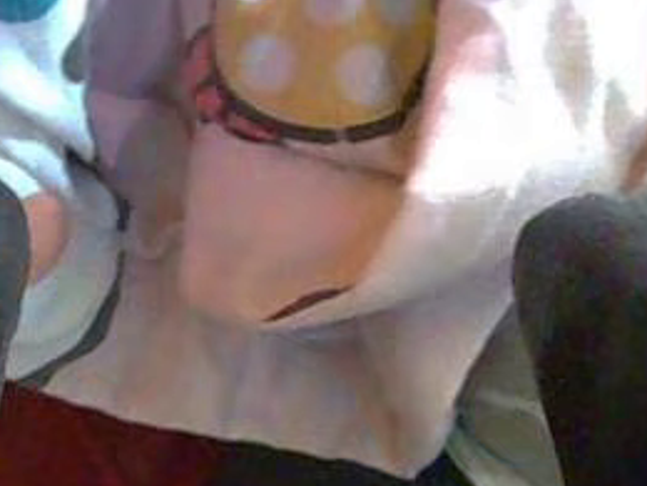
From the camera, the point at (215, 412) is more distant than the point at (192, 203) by 5cm.
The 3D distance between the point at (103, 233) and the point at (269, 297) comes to 5cm.
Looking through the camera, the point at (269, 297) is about 20cm away.
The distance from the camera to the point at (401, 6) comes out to 19cm.
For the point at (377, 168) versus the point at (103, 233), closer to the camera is the point at (377, 168).
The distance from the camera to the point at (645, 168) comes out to 19cm.
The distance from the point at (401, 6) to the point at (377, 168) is 3cm.
